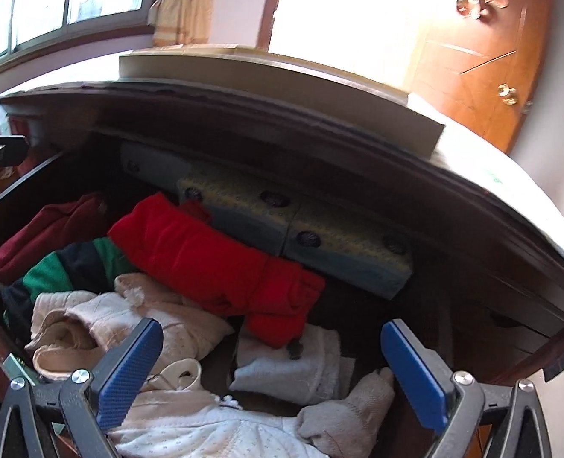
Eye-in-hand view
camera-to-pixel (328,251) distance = 0.24 m
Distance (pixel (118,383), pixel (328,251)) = 0.21 m
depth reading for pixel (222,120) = 0.18 m
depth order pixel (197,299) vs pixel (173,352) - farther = Pixel (197,299)
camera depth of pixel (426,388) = 0.07 m
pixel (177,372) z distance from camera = 0.13 m
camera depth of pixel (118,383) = 0.06 m
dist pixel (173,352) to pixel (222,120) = 0.16 m
